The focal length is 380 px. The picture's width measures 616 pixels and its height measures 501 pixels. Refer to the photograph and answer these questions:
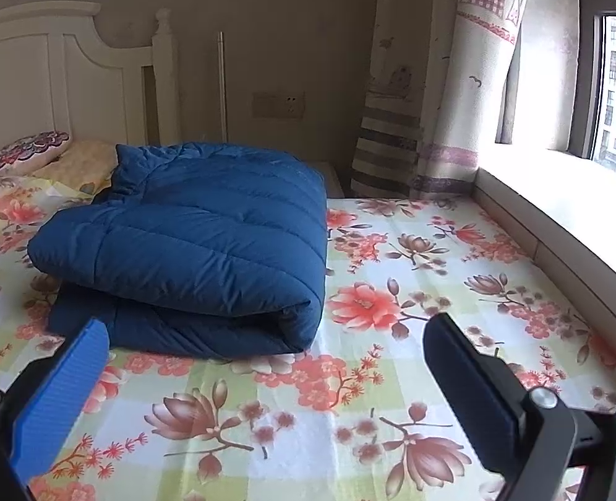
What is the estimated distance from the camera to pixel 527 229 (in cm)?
50.4

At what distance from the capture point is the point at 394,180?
3.452 ft

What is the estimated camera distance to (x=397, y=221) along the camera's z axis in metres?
0.583

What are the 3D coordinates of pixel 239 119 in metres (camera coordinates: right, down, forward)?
(-0.239, -0.458, 1.276)

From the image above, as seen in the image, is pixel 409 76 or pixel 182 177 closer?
pixel 182 177

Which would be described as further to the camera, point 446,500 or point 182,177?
point 182,177

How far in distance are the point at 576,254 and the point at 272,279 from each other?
1.248 ft

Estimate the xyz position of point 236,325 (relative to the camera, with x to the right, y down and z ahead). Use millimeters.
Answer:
(-57, 62, 307)

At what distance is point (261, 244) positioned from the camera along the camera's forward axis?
0.304 m

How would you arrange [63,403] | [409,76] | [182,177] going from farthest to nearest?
[409,76] → [182,177] → [63,403]

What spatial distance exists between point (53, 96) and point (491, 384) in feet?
5.174

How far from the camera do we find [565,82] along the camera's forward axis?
30.96 inches

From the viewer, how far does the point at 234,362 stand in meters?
0.315

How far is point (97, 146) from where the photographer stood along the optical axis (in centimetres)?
115.4

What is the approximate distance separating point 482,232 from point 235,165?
0.388 metres

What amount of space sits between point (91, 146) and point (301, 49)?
0.808 metres

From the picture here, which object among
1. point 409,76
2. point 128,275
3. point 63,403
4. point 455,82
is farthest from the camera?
point 409,76

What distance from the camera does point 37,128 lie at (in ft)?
3.880

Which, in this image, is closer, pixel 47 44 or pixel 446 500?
pixel 446 500

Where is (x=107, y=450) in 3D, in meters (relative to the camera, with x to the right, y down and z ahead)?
(-0.133, 0.143, 0.213)

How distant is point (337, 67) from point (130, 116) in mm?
760

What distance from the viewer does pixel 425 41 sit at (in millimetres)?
863

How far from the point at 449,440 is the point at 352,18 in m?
1.280
